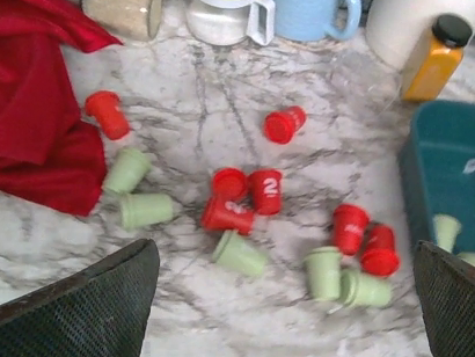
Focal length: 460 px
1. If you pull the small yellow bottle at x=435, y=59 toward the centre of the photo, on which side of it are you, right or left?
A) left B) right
A)
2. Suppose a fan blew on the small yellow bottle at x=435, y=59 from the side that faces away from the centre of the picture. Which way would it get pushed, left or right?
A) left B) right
A)
